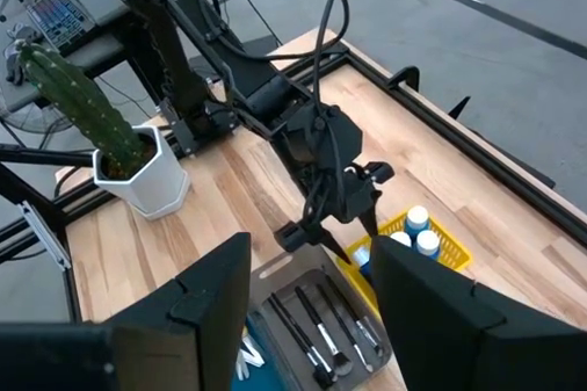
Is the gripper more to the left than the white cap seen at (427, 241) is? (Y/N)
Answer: Y
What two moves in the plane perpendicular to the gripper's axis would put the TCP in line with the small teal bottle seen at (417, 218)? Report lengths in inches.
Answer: 7.0 in right / 6.5 in down
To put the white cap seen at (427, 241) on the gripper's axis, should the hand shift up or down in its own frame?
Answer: down
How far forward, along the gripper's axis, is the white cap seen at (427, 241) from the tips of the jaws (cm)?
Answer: roughly 33.2 cm
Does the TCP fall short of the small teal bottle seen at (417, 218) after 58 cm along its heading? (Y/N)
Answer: N
